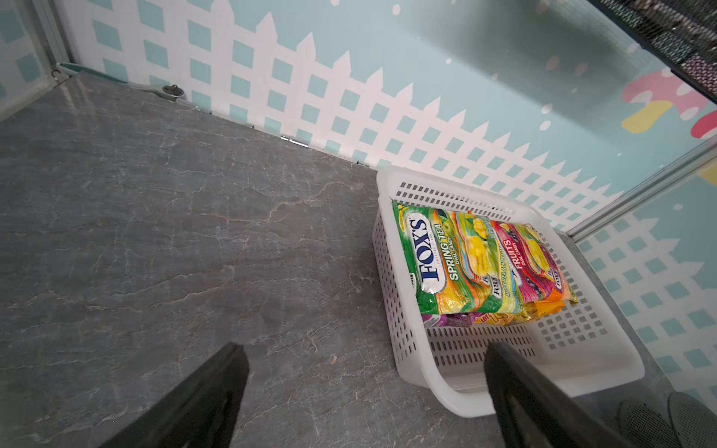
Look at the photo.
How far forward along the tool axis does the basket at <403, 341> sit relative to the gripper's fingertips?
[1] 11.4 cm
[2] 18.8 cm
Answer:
1
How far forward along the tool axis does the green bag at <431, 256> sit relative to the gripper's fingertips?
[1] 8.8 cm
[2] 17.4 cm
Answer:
2
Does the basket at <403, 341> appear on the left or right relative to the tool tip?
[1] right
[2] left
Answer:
1
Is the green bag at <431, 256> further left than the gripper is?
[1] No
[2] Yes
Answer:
1
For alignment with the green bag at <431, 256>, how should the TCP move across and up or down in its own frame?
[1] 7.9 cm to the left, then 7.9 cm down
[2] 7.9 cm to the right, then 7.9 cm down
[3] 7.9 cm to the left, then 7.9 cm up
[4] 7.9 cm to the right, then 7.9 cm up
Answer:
2
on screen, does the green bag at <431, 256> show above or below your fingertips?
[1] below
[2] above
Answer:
2
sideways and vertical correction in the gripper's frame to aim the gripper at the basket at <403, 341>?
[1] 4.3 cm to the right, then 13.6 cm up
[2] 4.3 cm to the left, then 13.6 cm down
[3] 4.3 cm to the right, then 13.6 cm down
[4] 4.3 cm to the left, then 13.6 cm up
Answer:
3
